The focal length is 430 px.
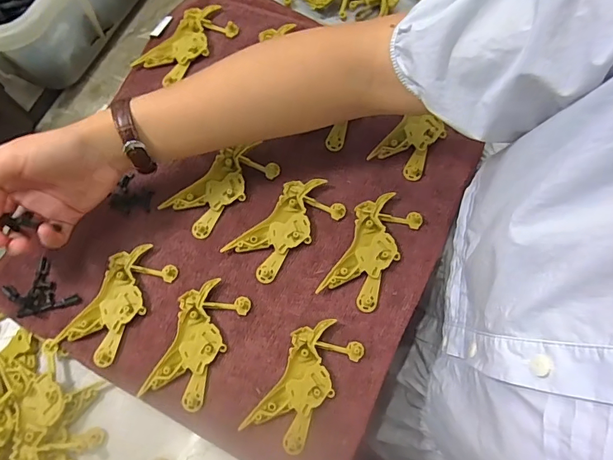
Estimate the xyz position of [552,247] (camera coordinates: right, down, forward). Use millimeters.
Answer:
(126, 9, 230)

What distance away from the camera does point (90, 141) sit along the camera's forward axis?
304 mm

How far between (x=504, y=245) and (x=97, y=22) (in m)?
0.416

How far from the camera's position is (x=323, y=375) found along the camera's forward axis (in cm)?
34.2

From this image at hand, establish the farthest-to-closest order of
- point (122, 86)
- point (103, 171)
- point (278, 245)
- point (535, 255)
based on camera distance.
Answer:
point (122, 86)
point (278, 245)
point (103, 171)
point (535, 255)

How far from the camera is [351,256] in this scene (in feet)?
1.223

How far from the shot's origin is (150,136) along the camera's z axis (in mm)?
318

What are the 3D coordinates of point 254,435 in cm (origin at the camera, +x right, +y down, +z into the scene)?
(-4.1, 16.0, 33.8)

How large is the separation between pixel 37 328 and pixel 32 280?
4.2 centimetres

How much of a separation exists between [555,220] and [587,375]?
0.077m

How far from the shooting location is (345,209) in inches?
15.25

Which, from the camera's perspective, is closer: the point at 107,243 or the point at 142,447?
the point at 142,447

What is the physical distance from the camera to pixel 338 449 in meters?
0.333

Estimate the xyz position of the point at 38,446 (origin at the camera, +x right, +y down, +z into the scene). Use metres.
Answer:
(-0.201, 0.162, 0.318)

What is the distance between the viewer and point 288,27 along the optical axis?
43.4 centimetres

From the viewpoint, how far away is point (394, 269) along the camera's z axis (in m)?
0.374

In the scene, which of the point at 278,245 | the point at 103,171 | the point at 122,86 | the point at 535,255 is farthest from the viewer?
the point at 122,86

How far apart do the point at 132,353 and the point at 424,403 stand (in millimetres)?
263

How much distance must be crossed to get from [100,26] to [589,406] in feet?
1.616

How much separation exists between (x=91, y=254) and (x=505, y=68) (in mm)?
348

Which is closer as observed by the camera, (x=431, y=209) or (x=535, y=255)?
(x=535, y=255)

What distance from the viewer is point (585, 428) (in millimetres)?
213

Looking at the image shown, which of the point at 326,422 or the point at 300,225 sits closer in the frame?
the point at 326,422
